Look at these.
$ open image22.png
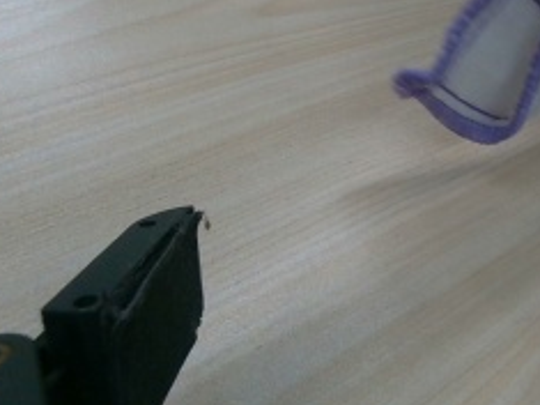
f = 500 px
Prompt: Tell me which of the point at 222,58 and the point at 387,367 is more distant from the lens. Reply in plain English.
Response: It's the point at 222,58.

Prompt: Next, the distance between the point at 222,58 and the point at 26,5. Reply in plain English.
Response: About 7.1 centimeters apart.

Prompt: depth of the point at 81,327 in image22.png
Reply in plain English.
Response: Maybe 6.5 centimeters.

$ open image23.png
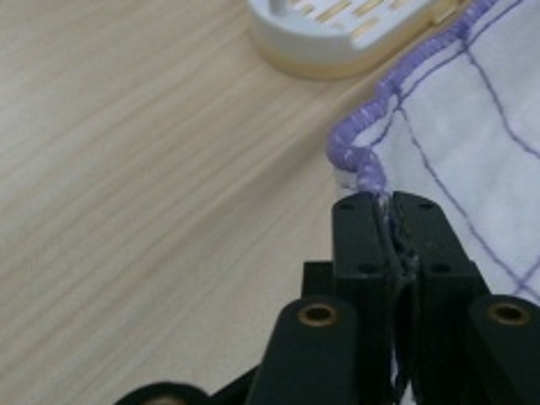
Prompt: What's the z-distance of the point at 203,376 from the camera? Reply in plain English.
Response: About 16.1 centimeters from the camera.

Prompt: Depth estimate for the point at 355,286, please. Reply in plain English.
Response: 7.6 centimeters from the camera.

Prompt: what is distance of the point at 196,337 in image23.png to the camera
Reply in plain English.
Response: 16.8 centimeters or so.

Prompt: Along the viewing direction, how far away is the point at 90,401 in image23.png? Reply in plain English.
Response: It's roughly 16.0 centimeters from the lens.

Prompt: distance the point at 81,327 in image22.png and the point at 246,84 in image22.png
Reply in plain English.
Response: Roughly 13.3 centimeters in a straight line.

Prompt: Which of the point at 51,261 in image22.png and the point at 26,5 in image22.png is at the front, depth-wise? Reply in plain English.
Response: The point at 51,261 in image22.png is nearer the lens.

